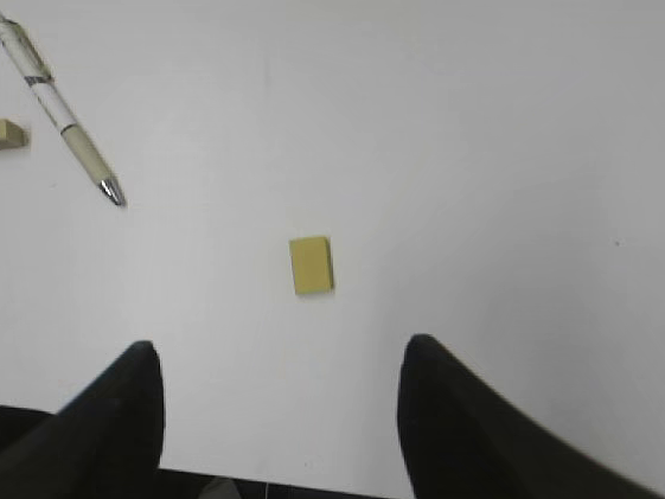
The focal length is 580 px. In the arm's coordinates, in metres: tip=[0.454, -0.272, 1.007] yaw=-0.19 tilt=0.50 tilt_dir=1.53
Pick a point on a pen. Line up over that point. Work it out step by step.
Pen: at (18, 46)
Where the gripper would land: (305, 329)
Offset right in the picture ~ -0.171 m
Offset up in the picture ~ 0.170 m
Picture right, in the arm's axes = (cos(yaw), sin(yaw)) = (cos(-0.19), sin(-0.19)) = (0.982, -0.189)
Picture up, in the arm's axes = (-sin(yaw), cos(yaw)) = (0.189, 0.982)
Move = offset right * picture right + offset up * picture up = -0.171 * (0.982, -0.189) + 0.170 * (0.189, 0.982) = (-0.136, 0.199) m
Goal = tip + move = (0.454, -0.272) + (-0.136, 0.199) = (0.318, -0.073) m
Distance to move = sqrt((-0.136)**2 + 0.199**2) = 0.241 m
Already lined up (within 0.02 m)? 0.241 >= 0.02, so no
